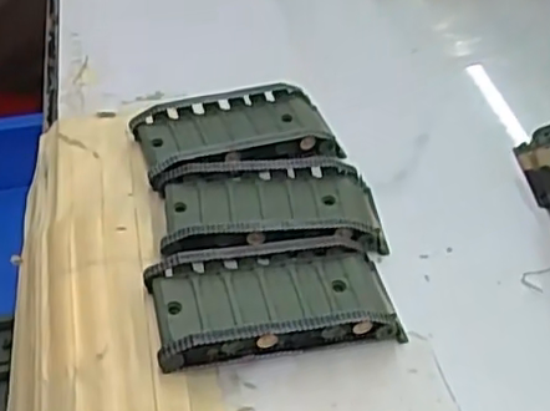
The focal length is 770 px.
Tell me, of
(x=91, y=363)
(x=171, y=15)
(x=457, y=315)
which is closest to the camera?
(x=91, y=363)

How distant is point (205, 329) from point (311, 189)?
96mm

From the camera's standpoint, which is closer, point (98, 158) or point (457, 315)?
point (457, 315)

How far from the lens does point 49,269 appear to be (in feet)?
1.041

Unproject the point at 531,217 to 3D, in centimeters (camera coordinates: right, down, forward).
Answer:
(12.0, 0.6, 36.0)

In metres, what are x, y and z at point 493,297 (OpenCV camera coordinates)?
(0.092, 0.039, 0.325)

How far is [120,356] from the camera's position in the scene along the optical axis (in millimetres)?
283

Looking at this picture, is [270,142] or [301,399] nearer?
[301,399]

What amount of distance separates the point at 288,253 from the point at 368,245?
40 mm

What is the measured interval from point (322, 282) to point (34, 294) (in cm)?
11.9

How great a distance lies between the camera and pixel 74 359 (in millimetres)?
282

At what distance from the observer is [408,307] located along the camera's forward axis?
32.2cm

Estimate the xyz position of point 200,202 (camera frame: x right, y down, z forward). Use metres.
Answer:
(-0.032, -0.001, 0.335)

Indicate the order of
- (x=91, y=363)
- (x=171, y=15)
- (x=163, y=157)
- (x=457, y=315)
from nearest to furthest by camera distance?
(x=91, y=363) < (x=457, y=315) < (x=163, y=157) < (x=171, y=15)

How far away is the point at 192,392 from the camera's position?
0.280 metres

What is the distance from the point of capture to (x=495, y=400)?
0.291 m

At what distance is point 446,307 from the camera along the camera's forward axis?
0.321 meters

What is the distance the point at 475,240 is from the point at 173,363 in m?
0.151

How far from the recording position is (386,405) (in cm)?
28.5

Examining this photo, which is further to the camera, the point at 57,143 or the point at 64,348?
the point at 57,143

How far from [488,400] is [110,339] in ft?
0.474

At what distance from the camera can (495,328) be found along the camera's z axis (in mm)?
315
